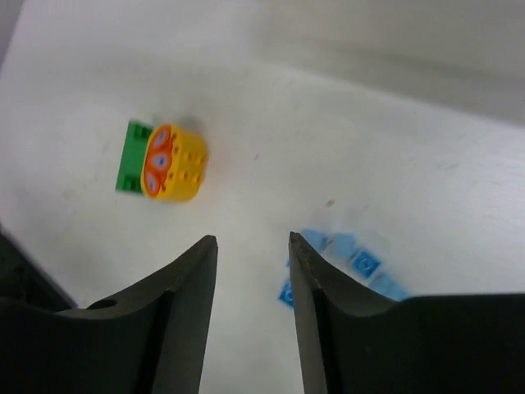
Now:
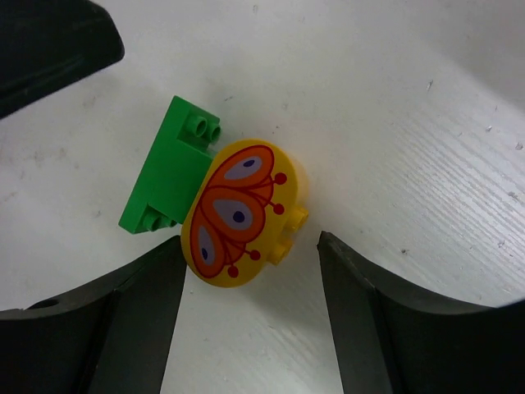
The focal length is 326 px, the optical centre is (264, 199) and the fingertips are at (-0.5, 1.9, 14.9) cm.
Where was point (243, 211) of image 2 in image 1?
[163, 158]
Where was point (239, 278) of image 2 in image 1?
[166, 190]
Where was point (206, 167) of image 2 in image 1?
[146, 146]
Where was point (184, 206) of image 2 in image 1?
[140, 167]
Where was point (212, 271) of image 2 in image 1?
[155, 191]
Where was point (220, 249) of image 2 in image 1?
[157, 180]
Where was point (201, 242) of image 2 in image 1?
[149, 180]
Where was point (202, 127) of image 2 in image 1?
[146, 131]
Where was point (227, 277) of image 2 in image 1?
[162, 192]
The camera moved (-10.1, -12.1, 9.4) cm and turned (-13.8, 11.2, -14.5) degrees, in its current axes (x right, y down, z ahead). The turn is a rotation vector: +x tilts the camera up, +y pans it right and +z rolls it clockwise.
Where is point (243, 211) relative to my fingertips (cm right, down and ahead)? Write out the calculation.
Same point in image 1: (163, 158)
Lens distortion: small
Corrected for the turn = (163, 158) rotated by (13.8, -11.2, 14.5) degrees = (104, 29)
Disparity in y = 29 − 211 = -182 px
Pixels from centre = 29 − 199 = -170 px
Depth = (focal length × move down − pixels from centre × move ahead) / disparity = (326 × (-12.1) − (-170) × 9.4) / (-182) = (-3944.6 − (-1598)) / (-182) = -2346.6 / (-182) = 12.9 cm
Right of the camera = (x − centre x) × depth / focal length = (243 − 264) × 12.9 / 326 = -0.8 cm
Down from the camera = (y − centre y) × depth / focal length = (211 − 199) × 12.9 / 326 = 0.5 cm
Offset = (right, down, depth) − fingertips = (-0.8, 0.5, 12.9) − (-0.5, 1.9, 14.9) = (-0.3, -1.4, -2.0) cm
Would the fingertips close on that exact spot? no
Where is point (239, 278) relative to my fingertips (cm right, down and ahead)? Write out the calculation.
Same point in image 1: (166, 190)
Lens distortion: small
Corrected for the turn = (166, 190) rotated by (13.8, -11.2, 14.5) degrees = (102, 69)
Disparity in y = 69 − 278 = -209 px
Pixels from centre = 69 − 199 = -130 px
Depth = (focal length × move down − pixels from centre × move ahead) / disparity = (326 × (-12.1) − (-130) × 9.4) / (-209) = (-3944.6 − (-1222)) / (-209) = -2722.6 / (-209) = 13.0 cm
Right of the camera = (x − centre x) × depth / focal length = (239 − 264) × 13.0 / 326 = -1.0 cm
Down from the camera = (y − centre y) × depth / focal length = (278 − 199) × 13.0 / 326 = 3.2 cm
Offset = (right, down, depth) − fingertips = (-1.0, 3.2, 13.0) − (-0.5, 1.9, 14.9) = (-0.5, 1.3, -1.9) cm
Would the fingertips close on that exact spot? yes
